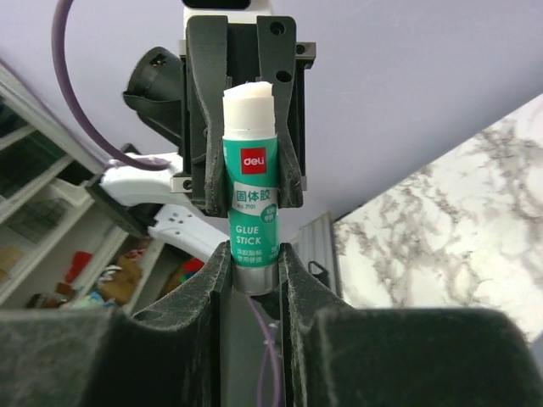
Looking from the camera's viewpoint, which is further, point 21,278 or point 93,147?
point 21,278

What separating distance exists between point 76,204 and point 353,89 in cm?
248.2

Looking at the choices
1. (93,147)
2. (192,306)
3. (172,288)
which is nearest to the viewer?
(192,306)

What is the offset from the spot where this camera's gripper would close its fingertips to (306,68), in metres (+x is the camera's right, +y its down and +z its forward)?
(0.026, -0.104, 0.055)

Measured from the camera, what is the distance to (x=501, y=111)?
64.0 centimetres

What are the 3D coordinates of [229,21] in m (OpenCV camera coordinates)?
(-0.025, -0.104, 0.186)

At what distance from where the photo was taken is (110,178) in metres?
0.439

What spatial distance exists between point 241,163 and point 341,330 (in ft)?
0.276

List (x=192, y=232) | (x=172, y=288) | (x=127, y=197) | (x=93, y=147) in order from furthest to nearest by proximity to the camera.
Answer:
(x=172, y=288), (x=93, y=147), (x=192, y=232), (x=127, y=197)

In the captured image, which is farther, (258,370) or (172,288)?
(172,288)

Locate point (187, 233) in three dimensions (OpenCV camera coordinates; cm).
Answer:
(-13.5, 4.3, 51.5)

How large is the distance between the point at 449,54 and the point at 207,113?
621 mm

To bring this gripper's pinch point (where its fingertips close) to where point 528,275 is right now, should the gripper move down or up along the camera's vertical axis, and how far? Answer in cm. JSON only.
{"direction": "down", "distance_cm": 6.4}

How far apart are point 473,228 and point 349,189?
0.314 meters

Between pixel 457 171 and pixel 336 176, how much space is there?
0.250 m

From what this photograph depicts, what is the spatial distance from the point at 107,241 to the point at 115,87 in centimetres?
236.8

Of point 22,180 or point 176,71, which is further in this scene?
point 22,180

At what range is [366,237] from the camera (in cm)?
65.6

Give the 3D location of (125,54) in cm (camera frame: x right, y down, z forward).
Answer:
(-28.5, -28.9, 63.0)

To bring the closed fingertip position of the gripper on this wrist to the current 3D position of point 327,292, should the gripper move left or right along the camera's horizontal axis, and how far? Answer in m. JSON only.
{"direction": "right", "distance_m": 0.020}

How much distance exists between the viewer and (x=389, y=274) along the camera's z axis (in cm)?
55.2

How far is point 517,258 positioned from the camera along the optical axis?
41.9 centimetres

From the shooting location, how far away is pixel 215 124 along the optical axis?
131 millimetres

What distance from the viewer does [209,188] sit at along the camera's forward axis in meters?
0.110

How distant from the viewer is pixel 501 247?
0.445 m

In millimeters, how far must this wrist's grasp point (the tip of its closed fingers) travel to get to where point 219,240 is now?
387

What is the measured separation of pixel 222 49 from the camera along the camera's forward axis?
0.165 m
